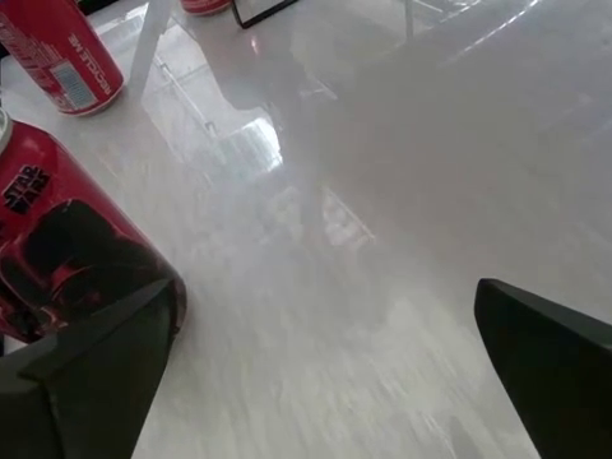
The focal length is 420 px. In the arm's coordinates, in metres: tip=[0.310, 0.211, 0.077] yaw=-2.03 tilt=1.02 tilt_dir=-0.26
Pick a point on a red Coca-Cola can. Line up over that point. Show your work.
Red Coca-Cola can: at (7, 230)
Spot straight below the gripper: (380, 383)
Gap right in the image ≈ -0.092 m
Gap up in the image ≈ 0.023 m
Image right, in the arm's axes = (cos(yaw), sin(yaw)) = (cos(-2.03), sin(-2.03)) = (-0.443, -0.896)
Image up, in the arm's axes = (-sin(yaw), cos(yaw)) = (0.896, -0.443)
Move = gap right × image right + gap up × image up = -0.092 × (-0.443, -0.896) + 0.023 × (0.896, -0.443) = (0.061, 0.072) m
Target = tip + move = (0.310, 0.211) + (0.061, 0.072) = (0.371, 0.283) m
Length of the move = √(0.061² + 0.072²) = 0.094 m
Lined up already (within 0.02 m)? 0.094 ≥ 0.02, so no
